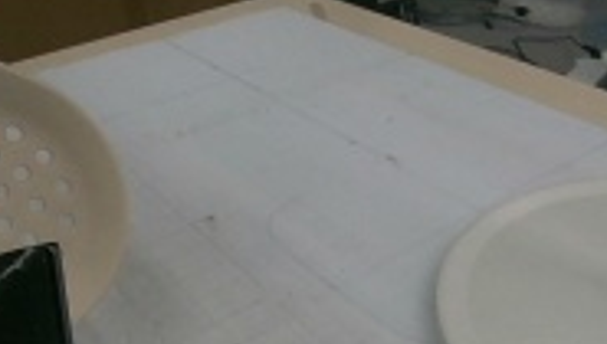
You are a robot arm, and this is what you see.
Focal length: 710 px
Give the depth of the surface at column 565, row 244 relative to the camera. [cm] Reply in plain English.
I'd say 32.9 cm.

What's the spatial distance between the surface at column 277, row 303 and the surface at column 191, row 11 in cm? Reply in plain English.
The distance is about 189.3 cm.

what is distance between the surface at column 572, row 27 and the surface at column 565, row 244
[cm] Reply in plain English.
approx 236.7 cm

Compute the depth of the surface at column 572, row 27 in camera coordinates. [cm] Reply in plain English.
Depth: 248.8 cm.

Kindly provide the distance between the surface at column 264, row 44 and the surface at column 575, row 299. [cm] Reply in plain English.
Around 41.3 cm, point to point.

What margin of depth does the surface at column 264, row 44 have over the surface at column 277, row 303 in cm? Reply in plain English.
31.4 cm behind.

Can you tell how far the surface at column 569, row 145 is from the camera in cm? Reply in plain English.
I'd estimate 43.4 cm.

